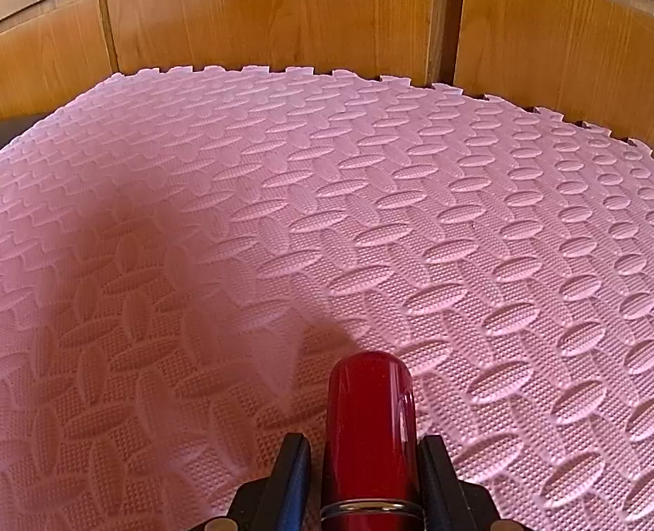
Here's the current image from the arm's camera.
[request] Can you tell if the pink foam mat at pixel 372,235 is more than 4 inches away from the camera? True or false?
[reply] True
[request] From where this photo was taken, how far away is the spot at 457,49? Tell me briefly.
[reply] 13.3 inches from the camera.
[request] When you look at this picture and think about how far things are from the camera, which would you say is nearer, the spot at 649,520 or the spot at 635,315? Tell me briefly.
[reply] Looks like the spot at 649,520.
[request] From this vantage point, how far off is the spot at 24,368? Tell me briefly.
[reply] 5.9 inches from the camera.
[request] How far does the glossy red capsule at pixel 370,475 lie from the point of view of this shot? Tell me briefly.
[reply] I'd estimate 3.8 inches.
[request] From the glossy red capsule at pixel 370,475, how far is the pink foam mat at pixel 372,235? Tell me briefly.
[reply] Just about 4.9 inches.
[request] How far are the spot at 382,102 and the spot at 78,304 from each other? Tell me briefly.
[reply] Somewhere around 10.1 inches.
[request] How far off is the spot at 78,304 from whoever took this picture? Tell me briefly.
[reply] That's 6.9 inches.
